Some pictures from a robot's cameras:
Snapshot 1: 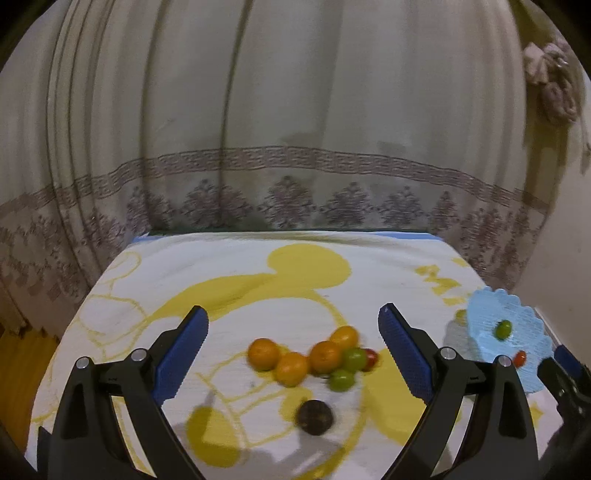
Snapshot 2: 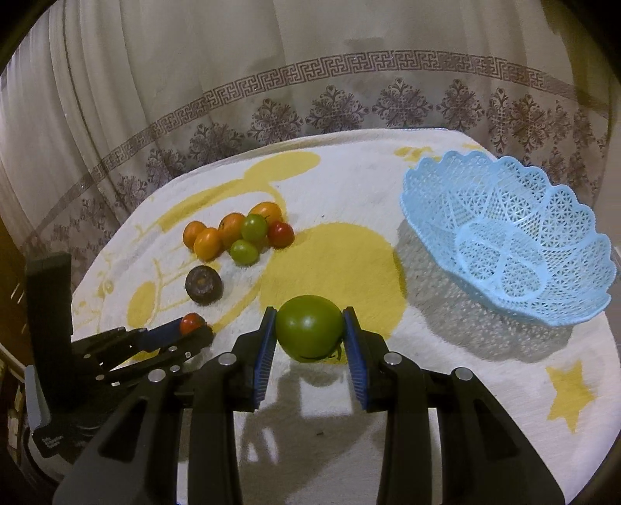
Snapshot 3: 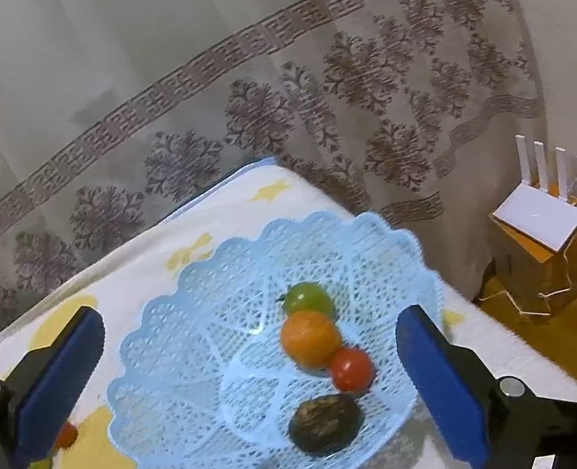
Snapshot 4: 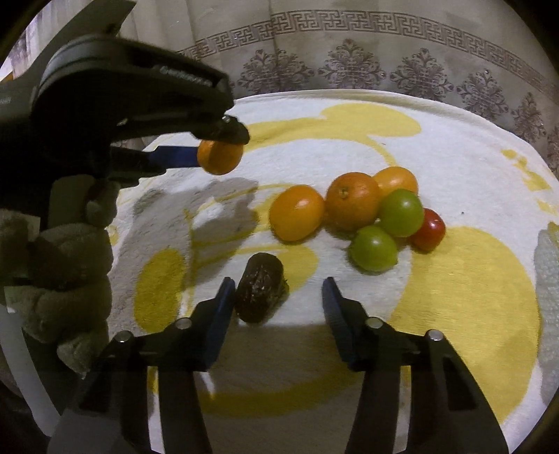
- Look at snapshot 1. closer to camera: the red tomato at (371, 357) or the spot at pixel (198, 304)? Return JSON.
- {"answer": "red tomato at (371, 357)"}
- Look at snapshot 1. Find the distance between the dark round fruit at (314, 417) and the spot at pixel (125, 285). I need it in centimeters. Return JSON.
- {"answer_cm": 36.0}
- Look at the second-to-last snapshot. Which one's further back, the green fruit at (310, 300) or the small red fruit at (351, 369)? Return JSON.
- {"answer": "green fruit"}
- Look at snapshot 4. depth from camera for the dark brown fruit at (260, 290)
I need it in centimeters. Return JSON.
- {"answer_cm": 10.7}
